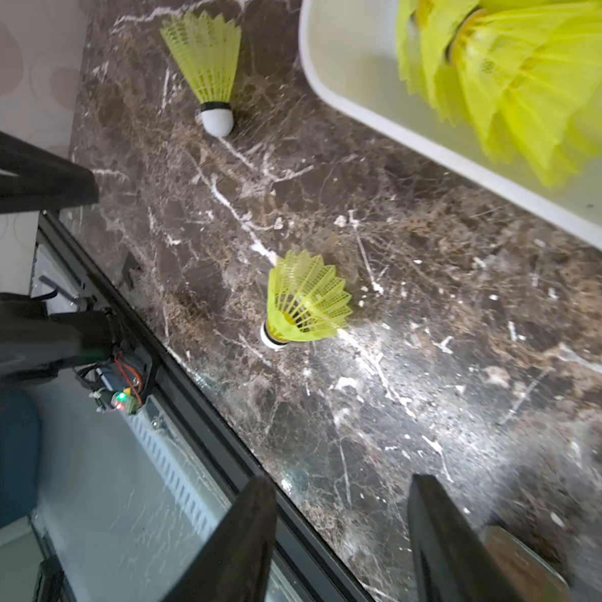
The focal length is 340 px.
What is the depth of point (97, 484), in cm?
50.0
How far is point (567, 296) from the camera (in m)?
0.18
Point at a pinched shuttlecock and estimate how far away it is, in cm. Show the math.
Position in the image: (308, 311)
Opposite edges: (303, 341), (316, 255)
Apparent size = √((316 − 303)² + (341 − 255)²) = 87 px
True size ≈ 6.2 cm
Depth = focal length × true size ÷ apparent size = 340 × 6.2 ÷ 87 = 24.2 cm
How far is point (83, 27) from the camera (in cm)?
50.9
